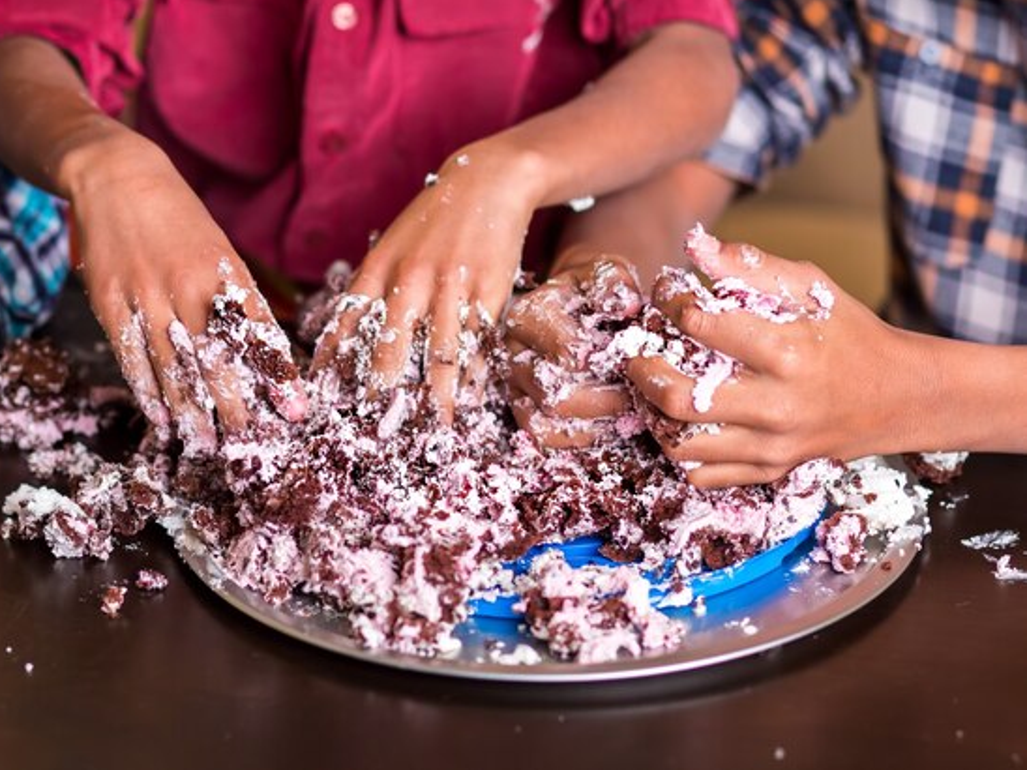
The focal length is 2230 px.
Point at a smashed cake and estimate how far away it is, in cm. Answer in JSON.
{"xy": [430, 482], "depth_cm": 99.3}
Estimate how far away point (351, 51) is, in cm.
131.6
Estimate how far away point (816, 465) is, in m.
0.998
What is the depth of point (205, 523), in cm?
101.0
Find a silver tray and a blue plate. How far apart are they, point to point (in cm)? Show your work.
Silver tray: at (705, 637), depth: about 93.3 cm
Blue plate: at (656, 583), depth: about 96.0 cm
Difference in the image plane: about 2.7 cm
Depth difference = 96.0 - 93.3 = 2.7 cm
Total distance = sqrt(difference in the image plane^2 + depth difference^2) = sqrt(2.7^2 + 2.7^2) = 3.8 cm
